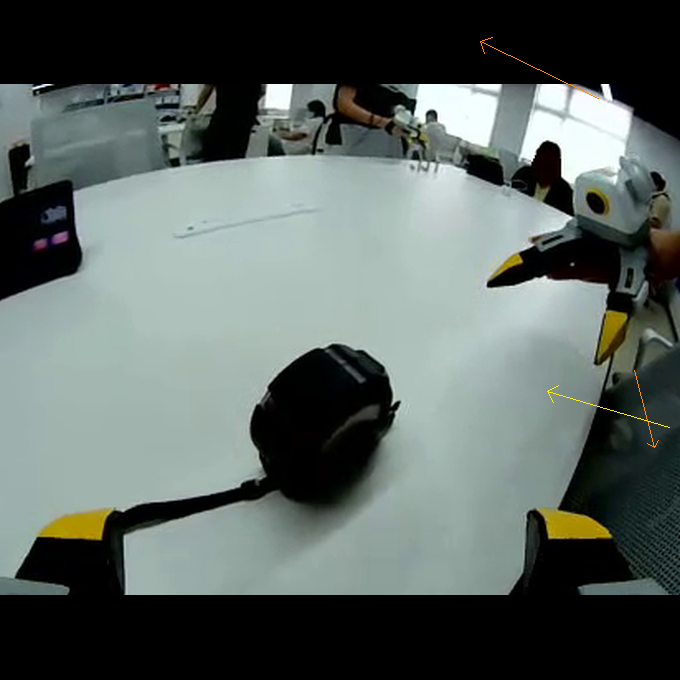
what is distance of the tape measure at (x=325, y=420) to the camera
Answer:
16.9 cm
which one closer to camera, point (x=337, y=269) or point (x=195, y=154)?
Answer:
point (x=337, y=269)
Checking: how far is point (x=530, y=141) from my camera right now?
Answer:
418.0 cm
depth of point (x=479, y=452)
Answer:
25.3 cm
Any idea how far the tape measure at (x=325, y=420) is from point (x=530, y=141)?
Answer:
588.4 cm
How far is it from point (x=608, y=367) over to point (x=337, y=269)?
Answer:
40.5 cm
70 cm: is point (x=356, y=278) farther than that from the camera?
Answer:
nope
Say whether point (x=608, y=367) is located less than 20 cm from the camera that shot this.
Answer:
nope
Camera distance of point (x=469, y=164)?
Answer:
171.3 cm
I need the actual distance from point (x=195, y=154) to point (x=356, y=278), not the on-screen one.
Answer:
263.3 cm
